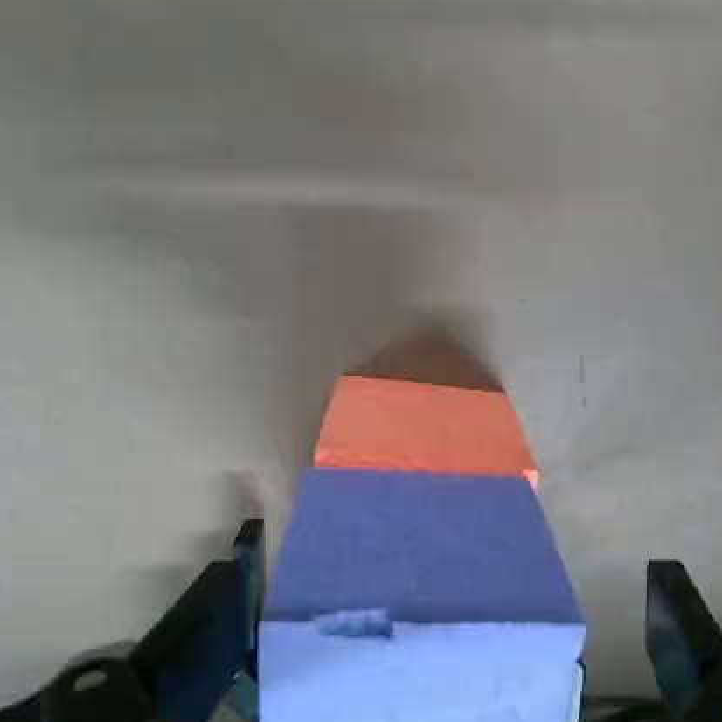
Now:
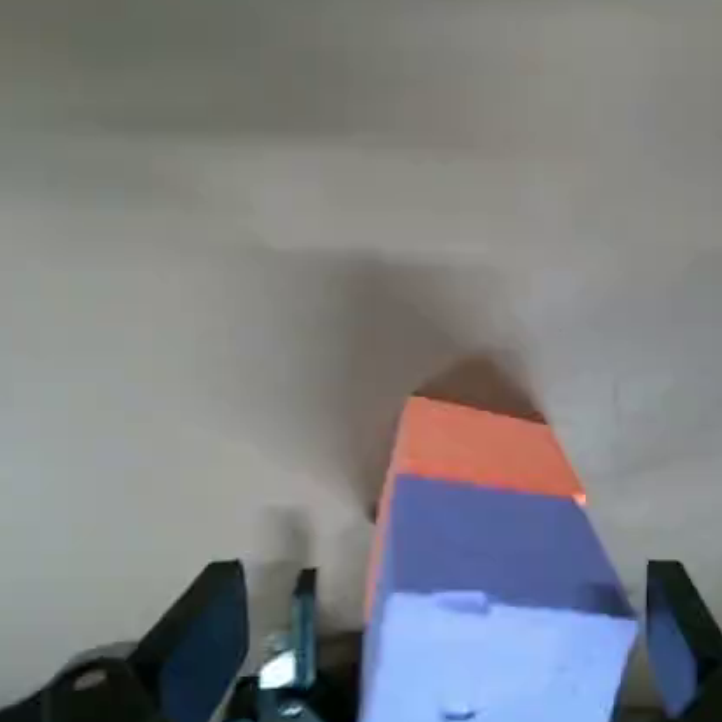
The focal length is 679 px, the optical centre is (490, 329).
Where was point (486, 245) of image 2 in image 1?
[440, 197]
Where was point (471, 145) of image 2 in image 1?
[423, 83]
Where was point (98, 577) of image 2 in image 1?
[12, 556]
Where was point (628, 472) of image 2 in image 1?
[596, 454]
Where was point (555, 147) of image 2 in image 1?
[518, 88]
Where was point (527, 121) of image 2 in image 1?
[486, 57]
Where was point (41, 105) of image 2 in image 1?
out of view
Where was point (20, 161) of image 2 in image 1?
out of view
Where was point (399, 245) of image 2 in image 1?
[342, 195]
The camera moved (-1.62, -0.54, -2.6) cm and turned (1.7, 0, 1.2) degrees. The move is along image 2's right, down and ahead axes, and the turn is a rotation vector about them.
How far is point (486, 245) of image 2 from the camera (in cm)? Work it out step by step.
In image 1: (440, 197)
Lens distortion: small
With the camera's turn undone = (440, 197) rotated by (-1.7, 0, -1.2) degrees = (438, 219)
Shift in x = 438 - 486 = -48 px
Pixels from centre = 438 - 490 = -52 px
Depth = (focal length × move right - pixels from centre × move ahead) / shift = (679 × (-1.62) - (-52) × (-2.6)) / (-48) = (-1099.98 - 135.2) / (-48) = -1235.18 / (-48) = 25.7 cm
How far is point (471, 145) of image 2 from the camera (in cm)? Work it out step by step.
In image 1: (423, 83)
Lens distortion: small
With the camera's turn undone = (423, 83) rotated by (-1.7, 0, -1.2) degrees = (419, 107)
Shift in x = 419 - 471 = -52 px
Pixels from centre = 419 - 490 = -71 px
Depth = (focal length × move right - pixels from centre × move ahead) / shift = (679 × (-1.62) - (-71) × (-2.6)) / (-52) = (-1099.98 - 184.6) / (-52) = -1284.58 / (-52) = 24.7 cm
